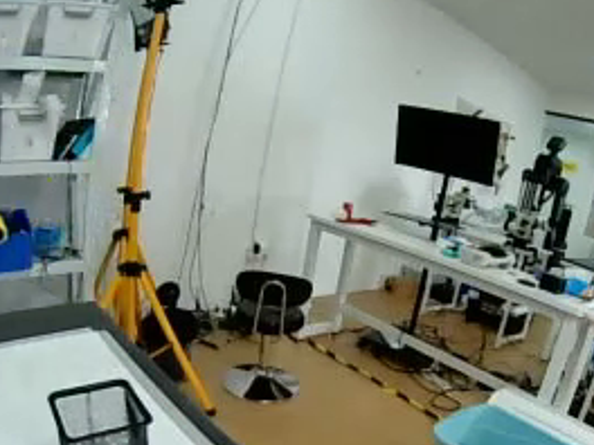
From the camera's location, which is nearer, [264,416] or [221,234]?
[264,416]

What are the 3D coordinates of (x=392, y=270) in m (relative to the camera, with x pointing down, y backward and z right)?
(0.427, -4.173, 0.854)

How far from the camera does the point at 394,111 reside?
147.10 inches

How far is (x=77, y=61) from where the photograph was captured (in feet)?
5.687

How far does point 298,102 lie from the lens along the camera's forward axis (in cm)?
314.5

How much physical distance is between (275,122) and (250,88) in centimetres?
29.4

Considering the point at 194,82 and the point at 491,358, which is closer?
the point at 194,82

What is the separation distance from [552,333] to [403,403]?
2.001 m

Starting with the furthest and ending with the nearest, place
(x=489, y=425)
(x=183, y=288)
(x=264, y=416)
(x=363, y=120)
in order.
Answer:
(x=363, y=120) > (x=183, y=288) > (x=264, y=416) > (x=489, y=425)

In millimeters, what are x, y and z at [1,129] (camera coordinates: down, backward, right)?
(-448, -1639, -1203)

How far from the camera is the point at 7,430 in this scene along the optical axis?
1.400 ft

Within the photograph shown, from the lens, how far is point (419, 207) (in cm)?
416.6

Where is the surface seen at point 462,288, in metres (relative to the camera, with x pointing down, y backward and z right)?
(0.548, -3.882, 1.420)

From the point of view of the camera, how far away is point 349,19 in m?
3.265

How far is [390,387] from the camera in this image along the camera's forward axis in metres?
2.283

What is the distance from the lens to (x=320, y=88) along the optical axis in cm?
323.6

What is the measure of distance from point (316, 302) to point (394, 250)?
4.260ft

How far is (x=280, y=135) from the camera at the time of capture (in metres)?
3.110

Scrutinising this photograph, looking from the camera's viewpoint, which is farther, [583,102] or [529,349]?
[583,102]

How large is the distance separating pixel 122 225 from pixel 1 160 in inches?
31.65

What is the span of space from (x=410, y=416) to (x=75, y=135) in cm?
197.5

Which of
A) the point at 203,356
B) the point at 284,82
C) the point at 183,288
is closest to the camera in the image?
the point at 203,356

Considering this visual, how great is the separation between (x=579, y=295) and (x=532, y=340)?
1970 mm
